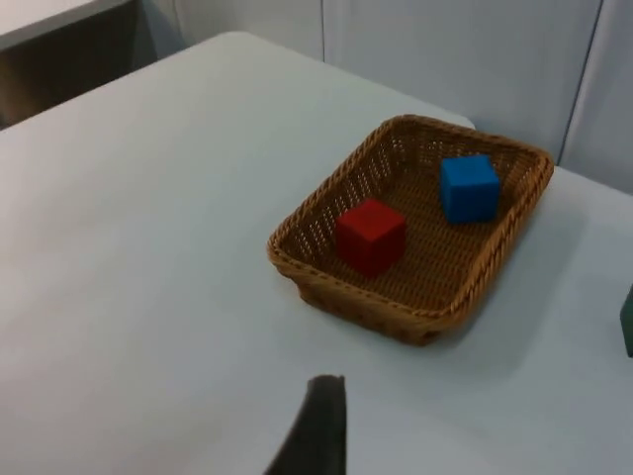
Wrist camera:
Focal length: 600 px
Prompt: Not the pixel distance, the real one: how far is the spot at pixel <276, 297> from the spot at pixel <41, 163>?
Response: 39.8 centimetres.

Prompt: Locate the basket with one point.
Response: <346, 289>

